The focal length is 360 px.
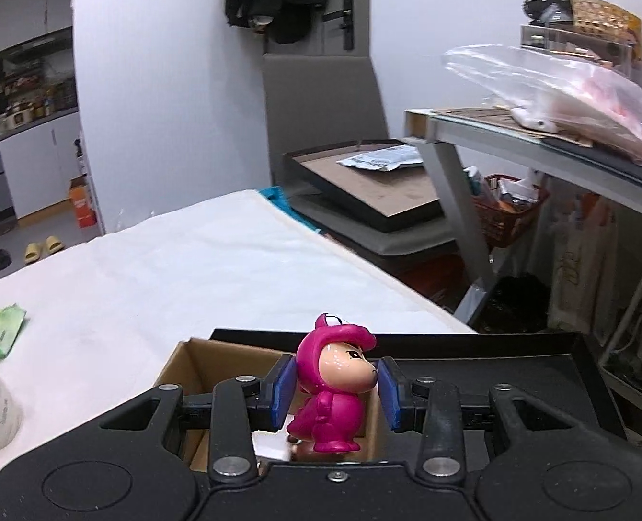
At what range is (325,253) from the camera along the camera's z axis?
1.807ft

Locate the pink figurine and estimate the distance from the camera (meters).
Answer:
[331, 388], 0.124 meters

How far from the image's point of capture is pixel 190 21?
4.177 ft

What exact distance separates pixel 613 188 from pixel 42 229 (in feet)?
9.076

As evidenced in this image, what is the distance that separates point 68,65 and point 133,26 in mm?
1588

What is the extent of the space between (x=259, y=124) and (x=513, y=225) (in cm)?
144.0

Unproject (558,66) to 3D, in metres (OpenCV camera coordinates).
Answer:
(0.249, -0.213, 0.277)

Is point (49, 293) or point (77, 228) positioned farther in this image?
point (77, 228)

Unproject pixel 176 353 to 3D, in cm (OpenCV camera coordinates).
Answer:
(-10.9, 6.9, 24.6)

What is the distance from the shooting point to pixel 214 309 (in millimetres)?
448

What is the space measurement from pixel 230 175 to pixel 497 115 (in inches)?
58.22

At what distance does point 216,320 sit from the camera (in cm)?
42.8

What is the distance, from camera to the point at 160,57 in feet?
4.224

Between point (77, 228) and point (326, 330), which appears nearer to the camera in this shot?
point (326, 330)

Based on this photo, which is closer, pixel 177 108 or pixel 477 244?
pixel 477 244

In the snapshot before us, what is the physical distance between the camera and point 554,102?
0.299 m

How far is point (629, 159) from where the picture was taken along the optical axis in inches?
10.48

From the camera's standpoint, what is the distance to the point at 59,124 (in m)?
1.963
